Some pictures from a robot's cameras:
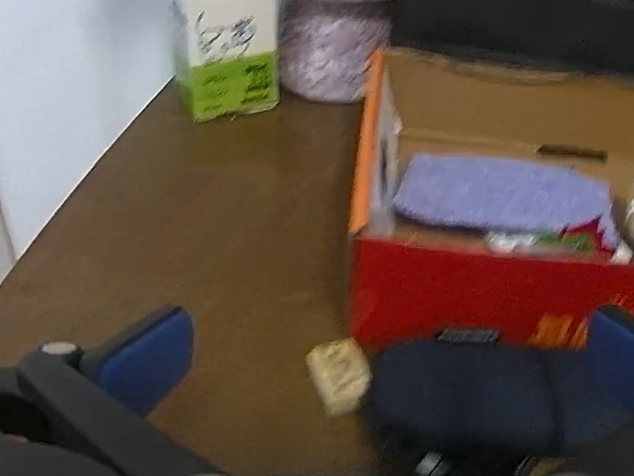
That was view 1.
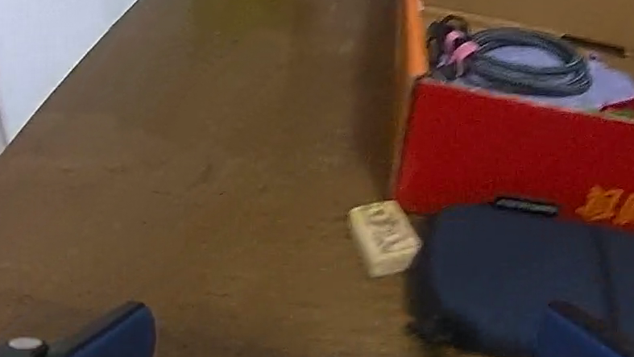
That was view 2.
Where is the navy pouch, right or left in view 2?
Right
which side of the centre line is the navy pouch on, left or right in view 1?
Right
